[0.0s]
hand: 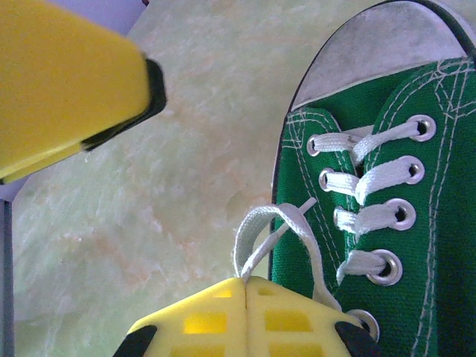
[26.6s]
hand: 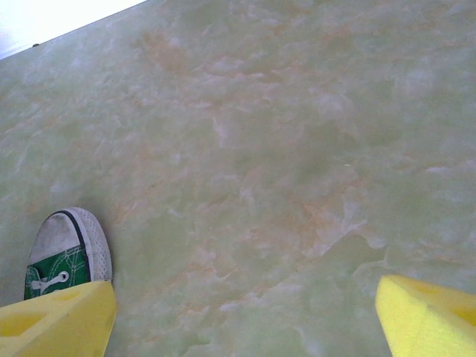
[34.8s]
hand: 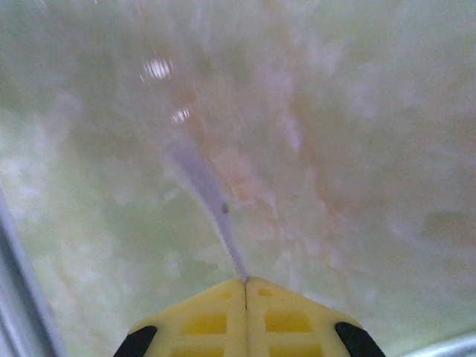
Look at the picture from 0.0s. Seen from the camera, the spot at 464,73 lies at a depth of 3.8 in.
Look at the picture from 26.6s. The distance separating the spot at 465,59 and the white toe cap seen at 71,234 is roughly 15.9 in.
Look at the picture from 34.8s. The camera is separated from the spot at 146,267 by 6.6 in.
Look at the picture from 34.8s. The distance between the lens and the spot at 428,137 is 4.6 in.
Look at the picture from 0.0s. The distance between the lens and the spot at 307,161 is 5.0 in.
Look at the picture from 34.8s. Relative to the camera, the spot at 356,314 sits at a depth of 5.5 in.
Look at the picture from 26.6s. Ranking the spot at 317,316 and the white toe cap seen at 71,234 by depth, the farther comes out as the white toe cap seen at 71,234.
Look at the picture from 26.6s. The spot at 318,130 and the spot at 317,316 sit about 6.5 in from each other.
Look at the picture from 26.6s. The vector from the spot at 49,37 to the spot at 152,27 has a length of 9.2 in.
